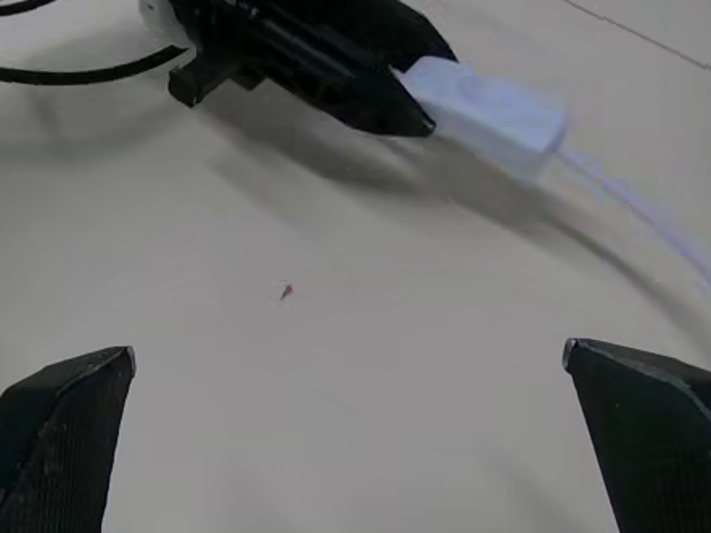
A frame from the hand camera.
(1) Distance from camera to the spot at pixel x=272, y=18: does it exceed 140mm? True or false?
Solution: True
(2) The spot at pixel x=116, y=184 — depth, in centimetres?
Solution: 26.5cm
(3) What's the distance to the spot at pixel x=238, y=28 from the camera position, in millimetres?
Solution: 223mm
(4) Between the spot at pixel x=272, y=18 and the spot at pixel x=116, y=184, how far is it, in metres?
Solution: 0.098m
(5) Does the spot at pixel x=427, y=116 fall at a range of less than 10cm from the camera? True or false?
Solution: False
